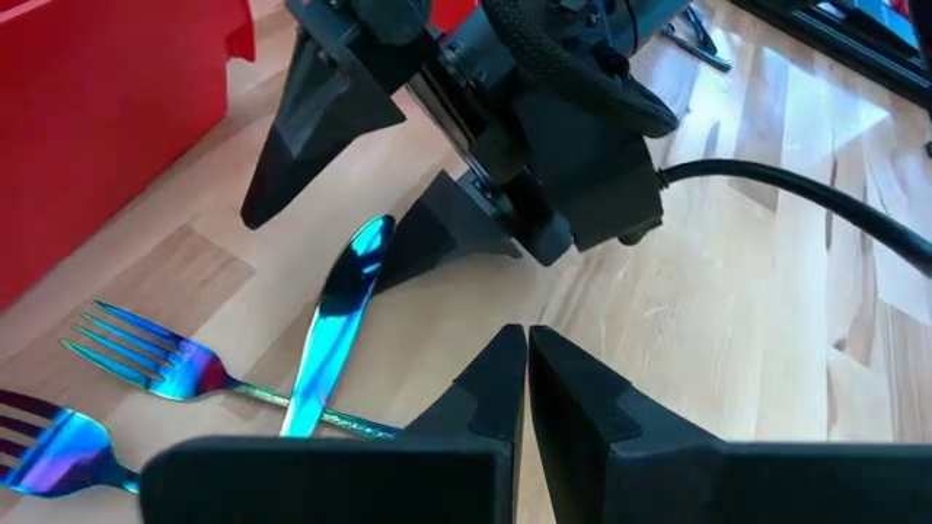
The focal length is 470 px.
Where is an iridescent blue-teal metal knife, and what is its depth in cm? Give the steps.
Location: (347, 291)
Endpoints: (312, 317), (356, 333)
Apparent size = √((356 − 312)² + (333 − 317)²) = 47 px
True size ≈ 2.1 cm
Depth = focal length × true size / apparent size = 470 × 2.1 / 47 = 21.0 cm
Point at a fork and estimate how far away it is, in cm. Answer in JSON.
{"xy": [176, 370], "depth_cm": 18.9}
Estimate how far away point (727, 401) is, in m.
0.261
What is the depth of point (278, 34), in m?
0.319
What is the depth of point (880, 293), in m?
0.351
